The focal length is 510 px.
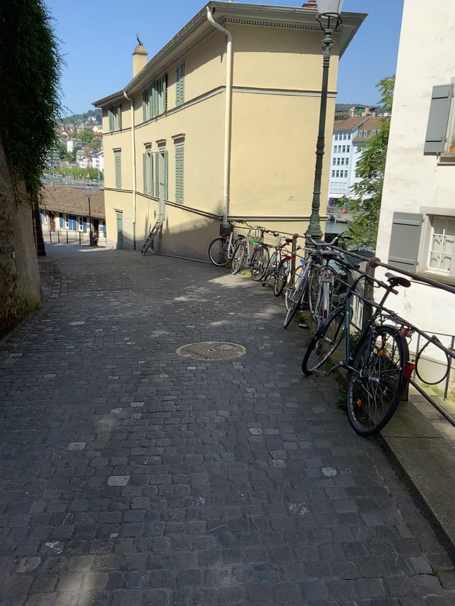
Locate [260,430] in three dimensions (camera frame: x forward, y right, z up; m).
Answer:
(3.22, 0.21, -0.83)

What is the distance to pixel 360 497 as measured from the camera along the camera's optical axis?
2.47 metres

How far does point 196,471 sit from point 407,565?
116 cm

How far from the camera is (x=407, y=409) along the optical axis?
338 cm

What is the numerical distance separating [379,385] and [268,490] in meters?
1.01

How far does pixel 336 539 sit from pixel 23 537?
1.36 m

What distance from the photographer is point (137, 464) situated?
2812mm

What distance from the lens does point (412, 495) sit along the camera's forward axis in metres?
2.48

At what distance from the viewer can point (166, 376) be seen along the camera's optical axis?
14.0ft

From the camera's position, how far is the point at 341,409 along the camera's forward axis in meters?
3.54

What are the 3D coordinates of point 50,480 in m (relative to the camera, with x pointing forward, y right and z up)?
(2.65, -0.94, -0.94)

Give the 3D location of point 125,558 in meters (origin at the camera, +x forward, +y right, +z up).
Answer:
(2.07, -0.42, -1.05)

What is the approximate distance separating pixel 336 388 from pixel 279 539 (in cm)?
194

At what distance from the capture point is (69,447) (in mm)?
3010

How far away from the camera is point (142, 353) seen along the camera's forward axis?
4.93 metres

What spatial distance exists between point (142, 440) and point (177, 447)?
24 cm

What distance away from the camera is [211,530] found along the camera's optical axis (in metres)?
2.24
